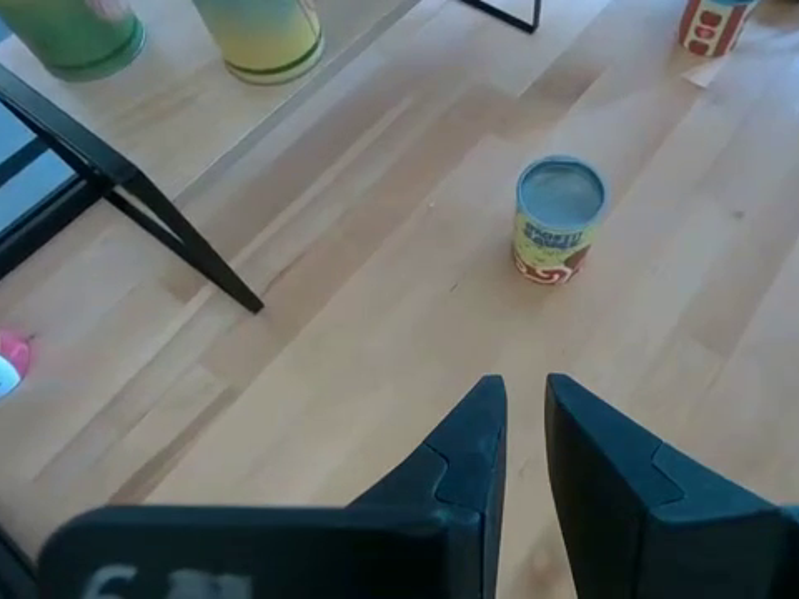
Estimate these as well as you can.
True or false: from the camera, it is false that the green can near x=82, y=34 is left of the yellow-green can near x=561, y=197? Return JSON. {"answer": "false"}
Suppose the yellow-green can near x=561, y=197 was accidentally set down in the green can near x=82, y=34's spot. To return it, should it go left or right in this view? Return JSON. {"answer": "right"}
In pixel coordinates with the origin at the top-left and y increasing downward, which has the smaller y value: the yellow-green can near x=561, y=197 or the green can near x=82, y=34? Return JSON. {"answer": "the green can"}
